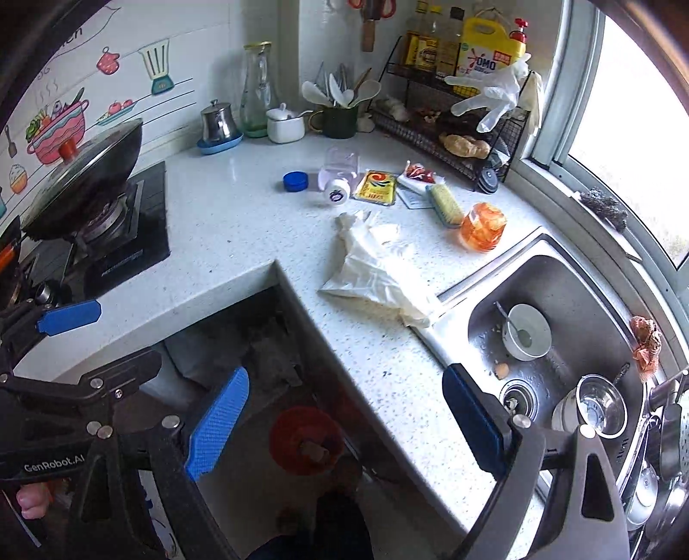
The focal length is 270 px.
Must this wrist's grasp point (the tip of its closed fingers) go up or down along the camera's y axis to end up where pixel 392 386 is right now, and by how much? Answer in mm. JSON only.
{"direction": "down", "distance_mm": 52}

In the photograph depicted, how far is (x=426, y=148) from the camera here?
51.9cm

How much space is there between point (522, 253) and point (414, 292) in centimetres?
26.3

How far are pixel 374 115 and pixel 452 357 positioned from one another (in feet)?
2.086

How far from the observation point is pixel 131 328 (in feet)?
0.816

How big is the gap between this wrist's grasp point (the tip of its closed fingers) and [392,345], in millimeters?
142

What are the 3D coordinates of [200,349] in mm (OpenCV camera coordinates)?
(-351, 134, 549)

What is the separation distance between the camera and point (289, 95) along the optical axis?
520 mm

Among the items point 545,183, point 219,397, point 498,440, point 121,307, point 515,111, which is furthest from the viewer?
point 545,183

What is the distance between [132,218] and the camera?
0.361m

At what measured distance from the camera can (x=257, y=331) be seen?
68.7 cm

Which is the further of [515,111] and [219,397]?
[515,111]

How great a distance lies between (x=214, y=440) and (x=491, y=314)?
530mm

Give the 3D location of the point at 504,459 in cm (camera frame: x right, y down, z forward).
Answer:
(4.7, 4.9, 5.6)

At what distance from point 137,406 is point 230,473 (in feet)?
1.809

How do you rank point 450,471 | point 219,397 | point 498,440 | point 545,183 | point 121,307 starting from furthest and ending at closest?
point 545,183
point 121,307
point 450,471
point 219,397
point 498,440

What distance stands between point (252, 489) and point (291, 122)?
115.3 cm

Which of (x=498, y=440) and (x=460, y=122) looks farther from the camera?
(x=460, y=122)

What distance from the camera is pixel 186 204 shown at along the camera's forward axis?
39.2 cm

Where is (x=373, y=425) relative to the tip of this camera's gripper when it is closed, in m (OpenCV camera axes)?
(0.024, 0.092, 0.103)

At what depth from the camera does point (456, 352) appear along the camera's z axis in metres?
0.259

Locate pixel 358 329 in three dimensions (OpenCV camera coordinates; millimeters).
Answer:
(13, 38, 272)

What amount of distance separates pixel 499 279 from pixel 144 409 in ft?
2.400

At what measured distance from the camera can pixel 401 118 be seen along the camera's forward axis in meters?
0.536

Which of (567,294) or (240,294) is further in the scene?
(567,294)

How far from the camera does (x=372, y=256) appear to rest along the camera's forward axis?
280mm

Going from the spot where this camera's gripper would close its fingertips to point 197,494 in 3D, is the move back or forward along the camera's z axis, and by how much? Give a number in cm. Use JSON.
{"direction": "back", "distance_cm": 8.5}
